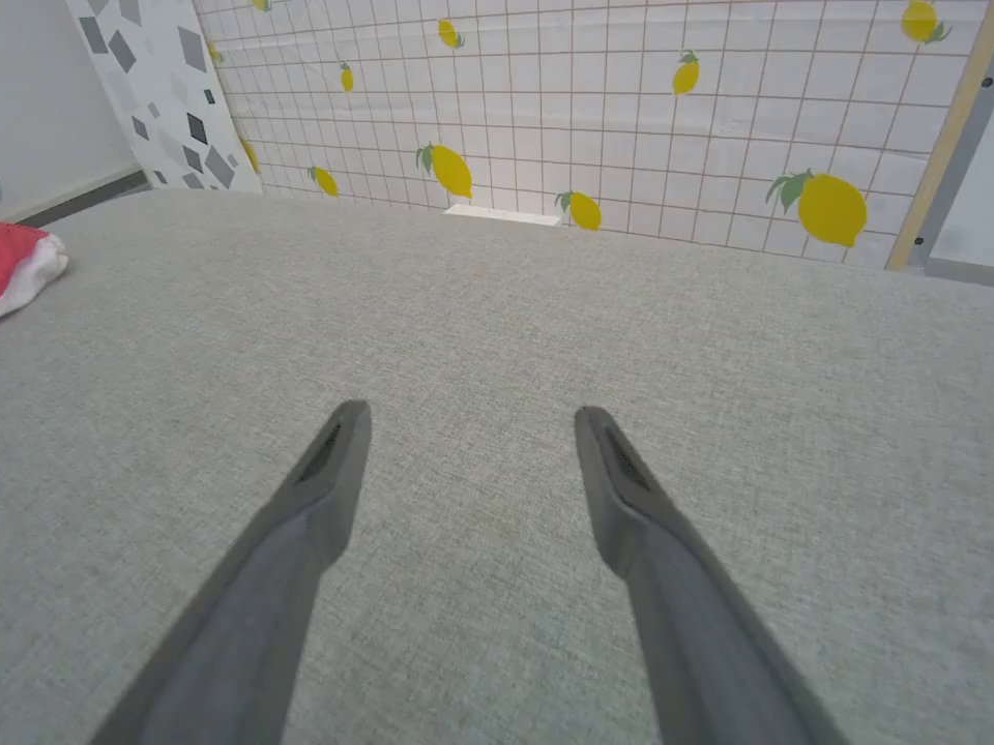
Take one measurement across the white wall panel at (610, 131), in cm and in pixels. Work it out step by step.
Actual span ≈ 113.5 cm
Edge pixels: (237, 131), (941, 131)
Apparent span = 941 - 237 = 704 px
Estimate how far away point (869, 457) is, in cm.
15.8
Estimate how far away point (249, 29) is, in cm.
90.1
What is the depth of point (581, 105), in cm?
67.6
